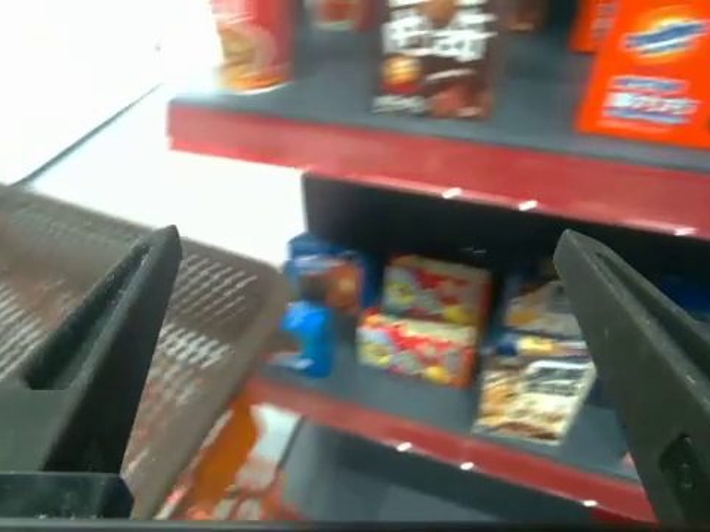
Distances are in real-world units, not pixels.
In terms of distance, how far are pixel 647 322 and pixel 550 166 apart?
28.5 cm

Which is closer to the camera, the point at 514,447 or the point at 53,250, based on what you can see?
the point at 53,250

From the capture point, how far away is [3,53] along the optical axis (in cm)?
131.4

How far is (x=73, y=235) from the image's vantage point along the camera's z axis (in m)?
0.363

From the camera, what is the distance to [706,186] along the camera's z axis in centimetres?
33.9

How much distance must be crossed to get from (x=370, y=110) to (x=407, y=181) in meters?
0.066

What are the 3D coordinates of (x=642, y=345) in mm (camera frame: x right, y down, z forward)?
(54, 15, 93)

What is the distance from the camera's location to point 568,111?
387mm

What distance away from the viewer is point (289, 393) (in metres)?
0.670

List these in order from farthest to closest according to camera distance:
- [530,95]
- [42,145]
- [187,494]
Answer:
1. [42,145]
2. [530,95]
3. [187,494]

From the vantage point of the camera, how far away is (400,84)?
368 millimetres

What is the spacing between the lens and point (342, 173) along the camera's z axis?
0.389 m

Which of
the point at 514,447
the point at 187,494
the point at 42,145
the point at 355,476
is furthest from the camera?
the point at 42,145

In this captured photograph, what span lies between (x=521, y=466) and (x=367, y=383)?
21.5 centimetres

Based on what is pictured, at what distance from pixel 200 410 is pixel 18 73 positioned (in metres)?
1.547

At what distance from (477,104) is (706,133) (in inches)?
6.09

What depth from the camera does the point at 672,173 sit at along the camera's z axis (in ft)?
1.119

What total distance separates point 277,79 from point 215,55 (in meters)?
0.054

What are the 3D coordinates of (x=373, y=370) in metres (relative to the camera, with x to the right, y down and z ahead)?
(0.027, 0.147, 0.685)

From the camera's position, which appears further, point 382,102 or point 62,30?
point 62,30

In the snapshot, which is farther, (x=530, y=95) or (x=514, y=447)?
(x=514, y=447)

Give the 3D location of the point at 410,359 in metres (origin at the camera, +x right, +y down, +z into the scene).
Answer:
(0.075, 0.127, 0.657)

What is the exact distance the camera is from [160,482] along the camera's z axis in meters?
0.232
